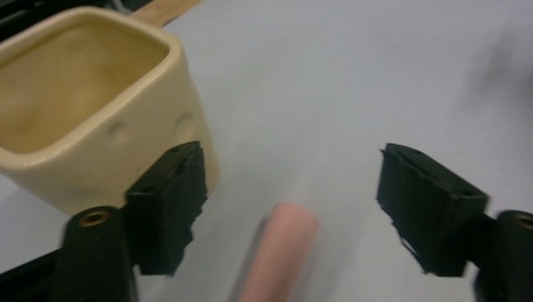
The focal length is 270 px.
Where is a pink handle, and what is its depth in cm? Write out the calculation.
Position in the image: (291, 229)
Endpoints: (259, 249), (300, 267)
Span in the image = √((300 - 259)² + (267 - 249)²) = 45 px
Real span ≈ 2.6 cm
Distance from the camera = focal length · real span / span in the image = 270 · 2.6 / 45 = 15.6 cm
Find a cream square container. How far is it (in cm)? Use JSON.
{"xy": [59, 71], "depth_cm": 14.7}
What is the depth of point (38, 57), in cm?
13.6
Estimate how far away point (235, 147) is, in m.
0.224
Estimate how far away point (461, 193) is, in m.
0.067
